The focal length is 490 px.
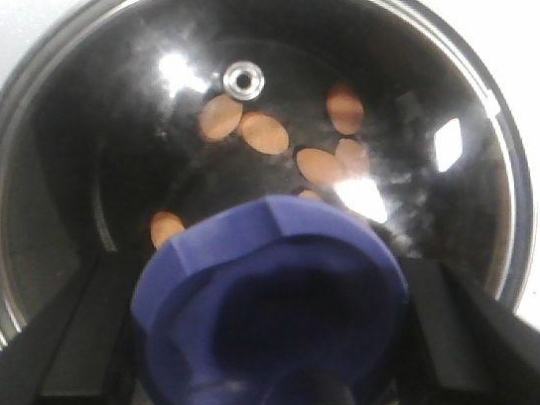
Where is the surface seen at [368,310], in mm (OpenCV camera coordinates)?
(19, 20, 93)

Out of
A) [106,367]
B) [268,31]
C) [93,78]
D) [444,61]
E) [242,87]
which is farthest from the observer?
[242,87]

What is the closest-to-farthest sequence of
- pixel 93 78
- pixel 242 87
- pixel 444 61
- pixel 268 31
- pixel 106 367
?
pixel 106 367 < pixel 444 61 < pixel 93 78 < pixel 268 31 < pixel 242 87

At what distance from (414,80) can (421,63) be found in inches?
0.49

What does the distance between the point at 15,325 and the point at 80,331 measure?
83mm

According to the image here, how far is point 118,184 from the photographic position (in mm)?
231

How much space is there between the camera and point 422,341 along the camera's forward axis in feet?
0.289

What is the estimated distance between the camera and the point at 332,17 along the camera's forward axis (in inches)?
6.35

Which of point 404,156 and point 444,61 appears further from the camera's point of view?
point 404,156

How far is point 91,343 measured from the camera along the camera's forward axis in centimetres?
8.6

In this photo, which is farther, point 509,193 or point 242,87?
point 242,87

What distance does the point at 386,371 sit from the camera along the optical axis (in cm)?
9.8

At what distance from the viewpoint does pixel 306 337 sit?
0.096 meters

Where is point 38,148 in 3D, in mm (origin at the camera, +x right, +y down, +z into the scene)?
(-76, -18, 159)

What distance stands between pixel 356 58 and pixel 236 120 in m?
0.065

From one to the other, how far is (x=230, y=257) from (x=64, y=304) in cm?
3.4

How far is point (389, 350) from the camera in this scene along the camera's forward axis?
0.096 meters

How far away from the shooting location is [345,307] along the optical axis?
0.094 metres

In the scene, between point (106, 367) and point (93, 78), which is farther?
point (93, 78)

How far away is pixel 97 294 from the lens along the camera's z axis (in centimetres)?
9.6

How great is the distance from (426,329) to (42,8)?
0.710 ft

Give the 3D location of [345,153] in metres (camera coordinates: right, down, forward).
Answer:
(0.037, -0.024, 0.239)

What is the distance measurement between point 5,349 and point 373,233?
0.064 meters
